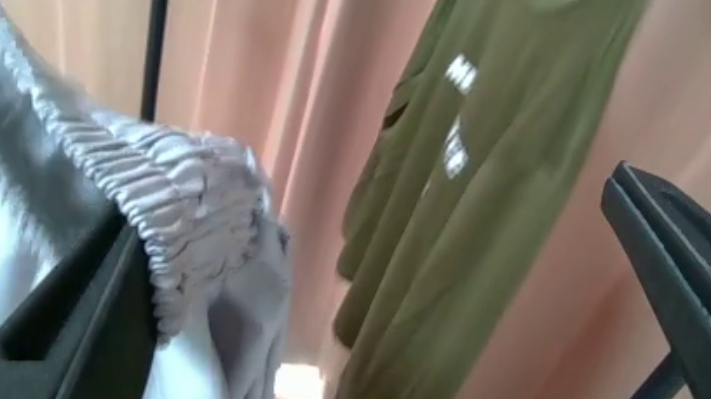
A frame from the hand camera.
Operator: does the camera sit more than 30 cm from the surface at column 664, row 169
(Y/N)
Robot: Y
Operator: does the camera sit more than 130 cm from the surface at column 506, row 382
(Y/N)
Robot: N
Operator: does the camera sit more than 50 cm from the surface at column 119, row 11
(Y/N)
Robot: Y
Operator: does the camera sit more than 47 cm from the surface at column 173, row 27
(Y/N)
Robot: Y
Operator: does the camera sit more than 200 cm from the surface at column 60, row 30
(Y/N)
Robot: N
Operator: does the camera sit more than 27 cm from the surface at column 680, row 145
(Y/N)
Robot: Y
